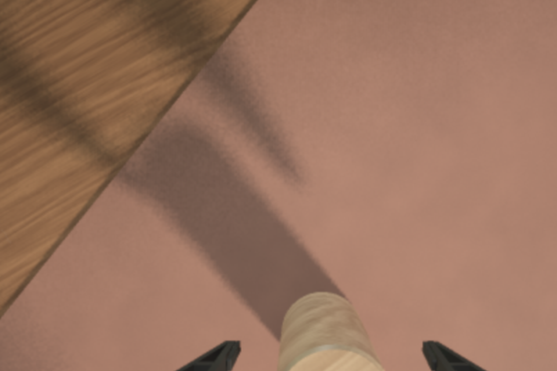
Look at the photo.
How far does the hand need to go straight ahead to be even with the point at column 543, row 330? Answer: 61 millimetres.
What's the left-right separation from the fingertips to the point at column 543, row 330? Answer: Right 102 millimetres.
